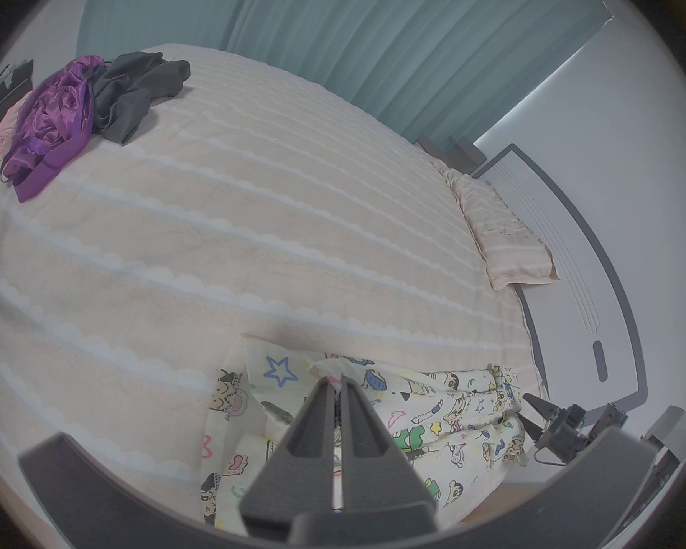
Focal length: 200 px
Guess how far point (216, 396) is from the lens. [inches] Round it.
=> Point (216, 396) sits about 5 inches away.
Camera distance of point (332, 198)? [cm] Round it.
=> It's about 31 centimetres away.
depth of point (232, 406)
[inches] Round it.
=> I'd estimate 5 inches.
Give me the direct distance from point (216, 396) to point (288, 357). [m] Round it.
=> Somewhere around 0.07 metres.
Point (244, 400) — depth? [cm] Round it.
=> I'd estimate 13 centimetres.
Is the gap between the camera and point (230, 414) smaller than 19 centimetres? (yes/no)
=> Yes.
